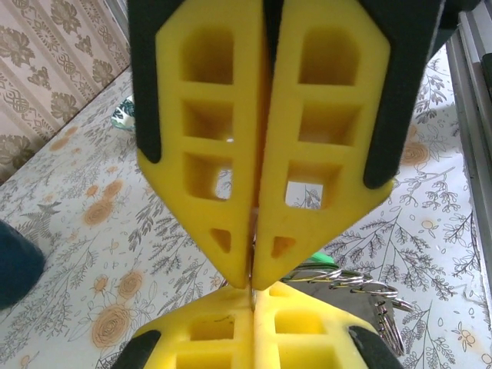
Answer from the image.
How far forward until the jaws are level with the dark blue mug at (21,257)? 0.194 metres
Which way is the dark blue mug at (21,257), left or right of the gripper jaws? left
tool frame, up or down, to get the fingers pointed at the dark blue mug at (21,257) down
